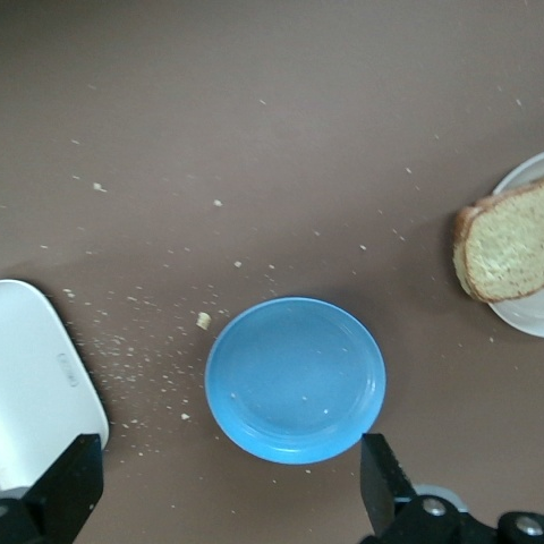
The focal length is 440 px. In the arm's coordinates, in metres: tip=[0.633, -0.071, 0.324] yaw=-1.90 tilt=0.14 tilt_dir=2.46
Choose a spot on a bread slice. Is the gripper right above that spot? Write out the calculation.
Bread slice: pixel (520, 244)
Spot straight below the gripper: (265, 270)
Offset right in the image ≈ 0.254 m
Offset up in the image ≈ 0.030 m
Image right, in the arm's axes = (cos(yaw), sin(yaw)) = (cos(-1.90), sin(-1.90)) = (-0.323, -0.946)
Image up, in the arm's axes = (-sin(yaw), cos(yaw)) = (0.946, -0.323)
Move = offset right * image right + offset up * image up = 0.254 * (-0.323, -0.946) + 0.030 * (0.946, -0.323) = (-0.054, -0.250) m
Goal = tip + move = (0.633, -0.071) + (-0.054, -0.250) = (0.579, -0.321) m
Length of the move = sqrt((-0.054)^2 + (-0.250)^2) = 0.256 m
Lined up (within 0.02 m)? 0.256 >= 0.02, so no
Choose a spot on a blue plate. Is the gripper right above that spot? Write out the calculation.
Blue plate: pixel (296, 374)
Spot straight below the gripper: (265, 270)
Offset right in the image ≈ 0.033 m
Offset up in the image ≈ -0.120 m
Image right, in the arm's axes = (cos(yaw), sin(yaw)) = (cos(-1.90), sin(-1.90)) = (-0.323, -0.946)
Image up, in the arm's axes = (-sin(yaw), cos(yaw)) = (0.946, -0.323)
Move = offset right * image right + offset up * image up = 0.033 * (-0.323, -0.946) + (-0.120) * (0.946, -0.323) = (-0.124, 0.008) m
Goal = tip + move = (0.633, -0.071) + (-0.124, 0.008) = (0.509, -0.063) m
Length of the move = sqrt((-0.124)^2 + 0.008^2) = 0.124 m
Lined up (within 0.02 m)? 0.124 >= 0.02, so no
